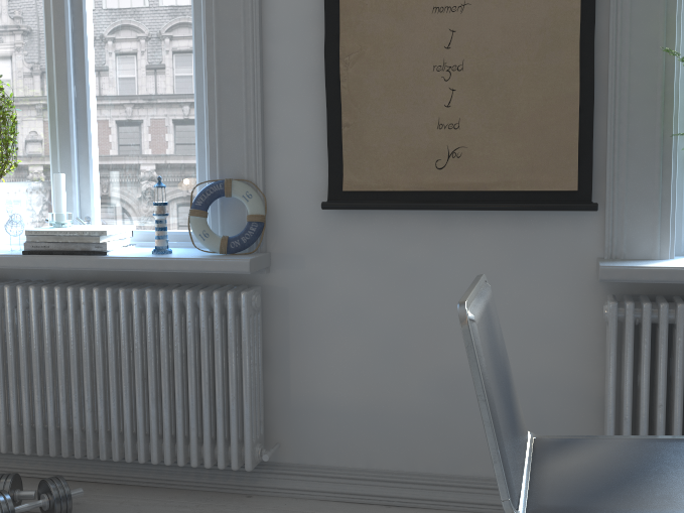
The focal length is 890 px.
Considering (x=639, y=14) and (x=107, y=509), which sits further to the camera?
(x=107, y=509)

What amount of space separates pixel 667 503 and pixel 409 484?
1264mm

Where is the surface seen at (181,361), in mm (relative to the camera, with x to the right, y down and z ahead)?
(-481, 315, 2699)

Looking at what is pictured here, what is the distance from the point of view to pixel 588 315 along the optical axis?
253 cm

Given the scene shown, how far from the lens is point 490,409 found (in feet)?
4.96

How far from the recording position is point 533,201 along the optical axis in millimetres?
2493

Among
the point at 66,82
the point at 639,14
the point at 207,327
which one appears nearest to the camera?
the point at 639,14

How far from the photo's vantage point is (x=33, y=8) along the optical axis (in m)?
2.97

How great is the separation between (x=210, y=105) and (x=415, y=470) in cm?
127

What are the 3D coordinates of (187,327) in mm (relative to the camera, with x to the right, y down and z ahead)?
(-458, 210, 2672)

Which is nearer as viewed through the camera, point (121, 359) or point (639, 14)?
point (639, 14)

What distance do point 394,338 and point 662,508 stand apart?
1.26 metres

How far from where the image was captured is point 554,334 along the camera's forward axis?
2555 mm

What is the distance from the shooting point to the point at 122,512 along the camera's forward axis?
2660 mm

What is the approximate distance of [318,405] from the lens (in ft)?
9.04

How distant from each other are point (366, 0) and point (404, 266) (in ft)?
2.54

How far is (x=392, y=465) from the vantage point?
2.72 meters

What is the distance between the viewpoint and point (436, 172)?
255 centimetres

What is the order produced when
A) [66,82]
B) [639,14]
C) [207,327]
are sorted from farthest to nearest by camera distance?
[66,82]
[207,327]
[639,14]

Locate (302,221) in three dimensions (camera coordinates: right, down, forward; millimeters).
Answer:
(-118, -107, 2700)

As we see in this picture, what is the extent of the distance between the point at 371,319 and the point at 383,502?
0.55 m

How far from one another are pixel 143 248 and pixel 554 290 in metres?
1.30

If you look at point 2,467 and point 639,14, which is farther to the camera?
point 2,467
